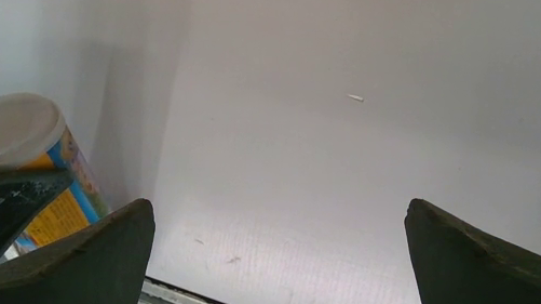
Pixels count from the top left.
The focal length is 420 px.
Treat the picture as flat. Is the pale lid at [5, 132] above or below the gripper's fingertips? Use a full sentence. The pale lid at [5, 132] appears above the gripper's fingertips in the picture.
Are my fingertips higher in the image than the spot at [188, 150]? No.
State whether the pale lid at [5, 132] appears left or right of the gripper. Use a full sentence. In this image, the pale lid at [5, 132] sits on the gripper's left.
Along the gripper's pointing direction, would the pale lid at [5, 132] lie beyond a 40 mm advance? Yes
